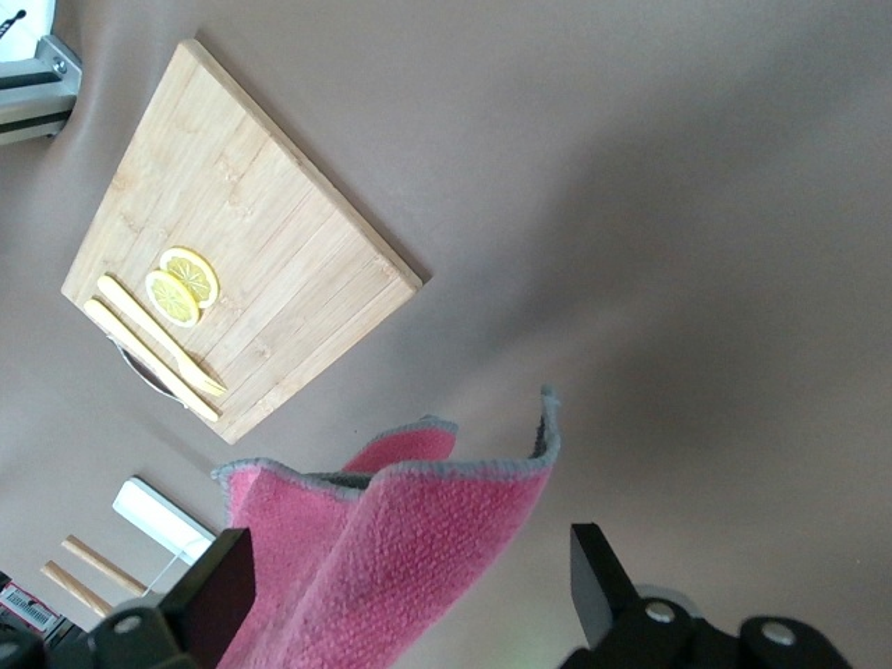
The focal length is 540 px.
(1) Say how far the tool tip is from the cloth @ 377,559.
Solution: 1.3 centimetres
